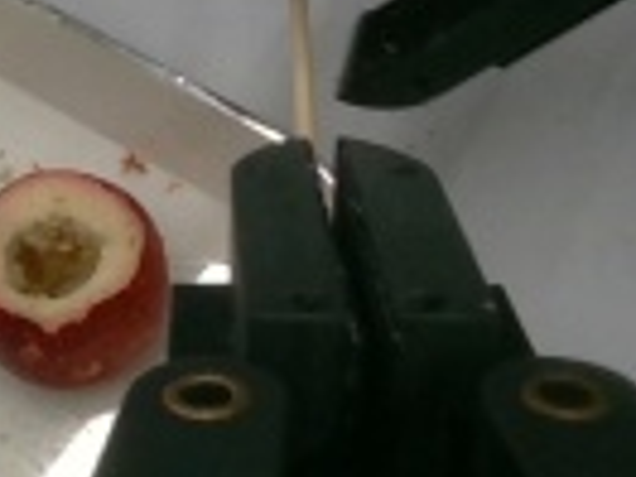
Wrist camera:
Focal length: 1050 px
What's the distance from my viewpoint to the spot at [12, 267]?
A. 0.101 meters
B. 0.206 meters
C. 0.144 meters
C
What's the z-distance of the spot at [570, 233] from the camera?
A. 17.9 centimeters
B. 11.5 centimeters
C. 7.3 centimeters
A
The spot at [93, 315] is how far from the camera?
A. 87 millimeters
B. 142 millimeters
B
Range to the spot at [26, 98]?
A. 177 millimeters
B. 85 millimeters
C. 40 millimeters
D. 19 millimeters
A
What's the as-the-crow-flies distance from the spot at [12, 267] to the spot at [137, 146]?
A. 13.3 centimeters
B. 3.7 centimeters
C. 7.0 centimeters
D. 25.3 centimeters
B
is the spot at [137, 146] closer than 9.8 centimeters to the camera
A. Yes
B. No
B
